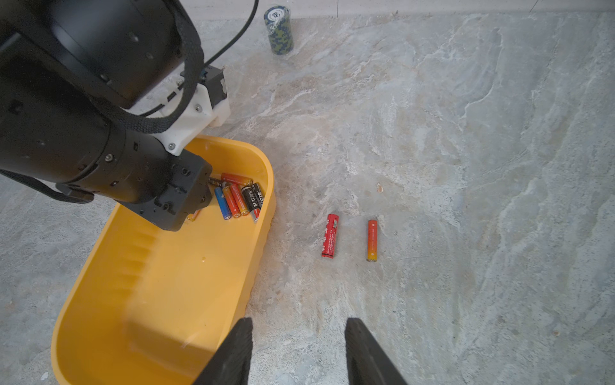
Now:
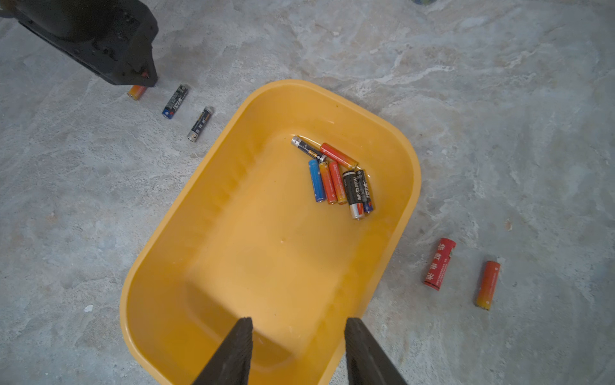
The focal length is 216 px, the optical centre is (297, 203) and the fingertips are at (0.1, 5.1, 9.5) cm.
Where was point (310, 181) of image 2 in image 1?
[217, 205]
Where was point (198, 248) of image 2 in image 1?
[132, 289]
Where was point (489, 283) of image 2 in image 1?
[371, 238]
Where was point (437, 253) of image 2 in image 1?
[326, 228]
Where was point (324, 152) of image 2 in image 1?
[224, 179]
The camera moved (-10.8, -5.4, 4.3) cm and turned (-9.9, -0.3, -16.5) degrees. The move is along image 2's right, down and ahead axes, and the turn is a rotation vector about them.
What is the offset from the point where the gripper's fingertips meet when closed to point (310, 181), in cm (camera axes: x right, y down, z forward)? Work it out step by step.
Match in image 1: (217, 205)
Lens distortion: small
Corrected for the turn = (217, 205) rotated by (9.9, 0.3, 16.5) degrees = (225, 145)
Parallax in x = 225 − 310 = -85 px
Pixels from centre = 225 − 297 = -72 px
Depth = (focal length × move right − pixels from centre × move ahead) / parallax = (216 × (-10.8) − (-72) × 4.3) / (-85) = (-2332.8 − (-309.6)) / (-85) = -2023.2 / (-85) = 23.8 cm
Right of the camera ≈ 1.4 cm
Down from the camera ≈ -2.2 cm
Offset = (right, down, depth) − fingertips = (1.4, -2.2, 23.8) − (0.1, 5.1, 9.5) = (1.3, -7.3, 14.3) cm
Would closing now pinch that exact spot? no
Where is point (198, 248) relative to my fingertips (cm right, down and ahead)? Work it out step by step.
Match in image 1: (132, 289)
Lens distortion: small
Corrected for the turn = (132, 289) rotated by (9.9, 0.3, 16.5) degrees = (127, 201)
Parallax in x = 127 − 198 = -71 px
Pixels from centre = 127 − 297 = -170 px
Depth = (focal length × move right − pixels from centre × move ahead) / parallax = (216 × (-10.8) − (-170) × 4.3) / (-71) = (-2332.8 − (-731)) / (-71) = -1601.8 / (-71) = 22.6 cm
Right of the camera ≈ -10.4 cm
Down from the camera ≈ 4.3 cm
Offset = (right, down, depth) − fingertips = (-10.4, 4.3, 22.6) − (0.1, 5.1, 9.5) = (-10.5, -0.8, 13.1) cm
Would closing now pinch that exact spot? no
